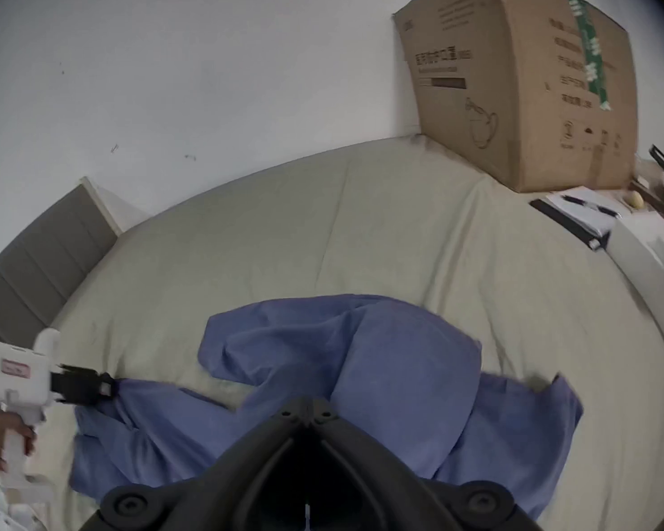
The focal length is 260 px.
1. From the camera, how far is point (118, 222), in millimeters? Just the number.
999
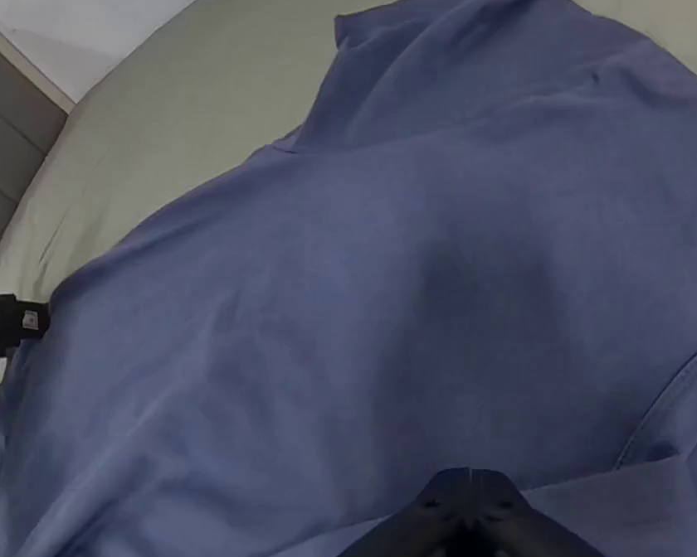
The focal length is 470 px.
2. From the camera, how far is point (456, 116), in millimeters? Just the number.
216
